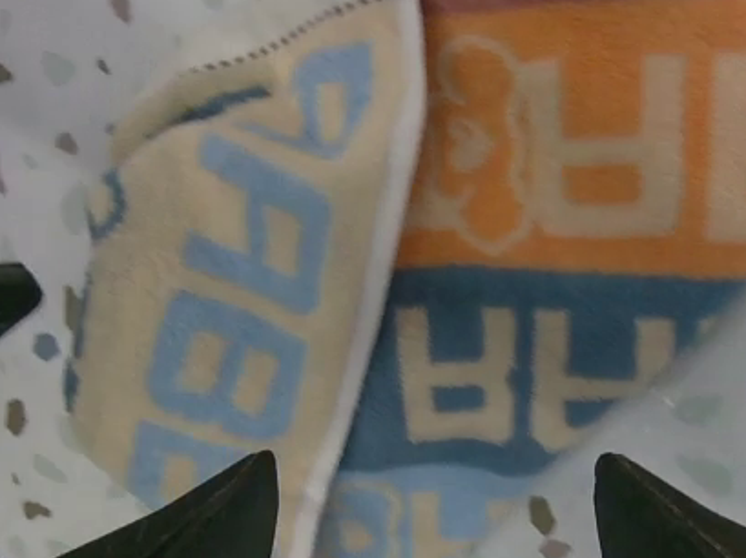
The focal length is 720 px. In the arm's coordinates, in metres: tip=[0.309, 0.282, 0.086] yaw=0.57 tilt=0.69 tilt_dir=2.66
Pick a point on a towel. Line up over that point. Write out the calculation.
Towel: at (250, 205)
Spot straight below the gripper: (517, 392)
Error right in the image ≈ -0.061 m
Error up in the image ≈ 0.052 m
Image right, in the arm's axes = (cos(yaw), sin(yaw)) = (cos(0.57), sin(0.57)) = (0.842, 0.540)
Image up, in the arm's axes = (-sin(yaw), cos(yaw)) = (-0.540, 0.842)
Move = error right * image right + error up * image up = -0.061 * (0.842, 0.540) + 0.052 * (-0.540, 0.842) = (-0.079, 0.011) m
New position = tip + move = (0.309, 0.282) + (-0.079, 0.011) = (0.230, 0.293) m
Distance to move = sqrt((-0.079)^2 + 0.011^2) = 0.080 m
Lined up before moving (within 0.02 m)? 0.080 >= 0.02, so no
